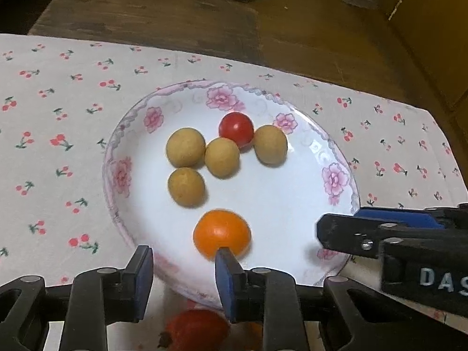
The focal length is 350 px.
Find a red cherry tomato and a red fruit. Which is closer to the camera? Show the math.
Red cherry tomato: pixel (235, 129), depth ≈ 26.7 cm
Red fruit: pixel (197, 331), depth ≈ 18.2 cm
Comparison: 18.2 < 26.7
Answer: red fruit
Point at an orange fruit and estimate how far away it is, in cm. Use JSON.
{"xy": [223, 232], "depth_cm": 21.3}
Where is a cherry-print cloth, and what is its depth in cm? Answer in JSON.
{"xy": [0, 163], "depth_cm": 24.1}
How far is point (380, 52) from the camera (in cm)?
99.4
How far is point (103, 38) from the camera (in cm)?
35.9
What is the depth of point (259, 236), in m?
0.244
